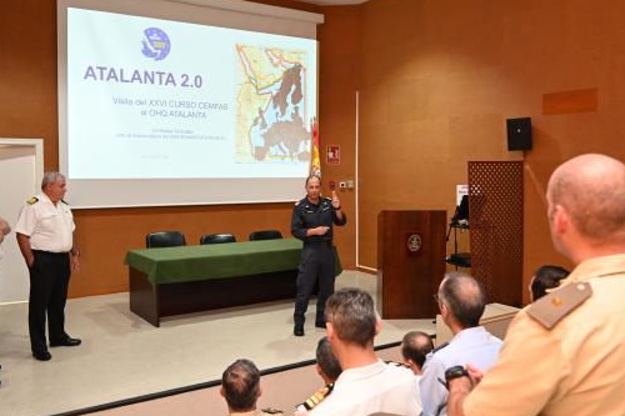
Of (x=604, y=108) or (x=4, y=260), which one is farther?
(x=4, y=260)

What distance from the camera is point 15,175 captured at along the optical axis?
634 cm

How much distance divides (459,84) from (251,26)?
2763 millimetres

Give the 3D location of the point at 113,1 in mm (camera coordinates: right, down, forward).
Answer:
(-2243, -2324, 6581)

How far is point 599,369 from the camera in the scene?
1.24 metres

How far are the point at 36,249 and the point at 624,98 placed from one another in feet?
16.8

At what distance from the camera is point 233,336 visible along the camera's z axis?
5024 mm

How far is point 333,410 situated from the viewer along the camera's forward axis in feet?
5.93

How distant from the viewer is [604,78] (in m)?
5.29

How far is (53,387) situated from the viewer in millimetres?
3841

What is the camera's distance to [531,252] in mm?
5967

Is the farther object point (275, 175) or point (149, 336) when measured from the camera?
point (275, 175)

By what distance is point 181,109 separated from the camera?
7.03 meters

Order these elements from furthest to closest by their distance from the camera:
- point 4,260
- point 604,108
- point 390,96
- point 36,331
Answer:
point 390,96 > point 4,260 > point 604,108 > point 36,331

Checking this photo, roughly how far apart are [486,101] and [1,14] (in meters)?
5.27

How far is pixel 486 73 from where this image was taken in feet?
20.9

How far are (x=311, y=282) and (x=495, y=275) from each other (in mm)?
1931

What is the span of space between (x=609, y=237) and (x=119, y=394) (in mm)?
3261

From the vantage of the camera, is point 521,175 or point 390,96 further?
point 390,96

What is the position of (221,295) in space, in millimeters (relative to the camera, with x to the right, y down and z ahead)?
(-920, 891, 5932)

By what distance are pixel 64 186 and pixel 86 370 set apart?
144cm

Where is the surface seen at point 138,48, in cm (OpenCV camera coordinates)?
(-201, -184, 673)

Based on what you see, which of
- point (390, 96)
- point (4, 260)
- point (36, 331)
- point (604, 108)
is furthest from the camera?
point (390, 96)
